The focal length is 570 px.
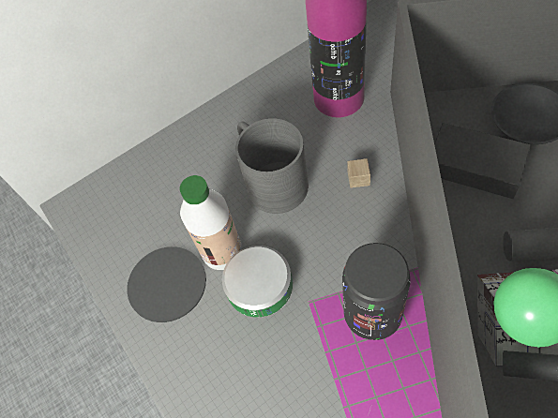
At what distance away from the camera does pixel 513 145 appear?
29.16 inches

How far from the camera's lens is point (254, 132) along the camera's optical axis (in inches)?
29.12

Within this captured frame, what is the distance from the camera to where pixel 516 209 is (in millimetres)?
731

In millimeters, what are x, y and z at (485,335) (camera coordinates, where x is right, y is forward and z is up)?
(226, 623, -138)

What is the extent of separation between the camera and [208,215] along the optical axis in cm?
63.4

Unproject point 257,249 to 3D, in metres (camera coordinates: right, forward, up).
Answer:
(-0.027, 0.708, -0.051)

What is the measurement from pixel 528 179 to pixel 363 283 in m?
0.32

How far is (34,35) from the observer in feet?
2.10

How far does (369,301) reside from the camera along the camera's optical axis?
0.57 m

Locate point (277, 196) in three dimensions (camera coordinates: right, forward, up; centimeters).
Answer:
(-0.2, 73.3, 1.6)

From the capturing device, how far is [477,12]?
28.20 inches

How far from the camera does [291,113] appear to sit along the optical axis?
85.6cm

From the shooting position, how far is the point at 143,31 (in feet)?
2.38
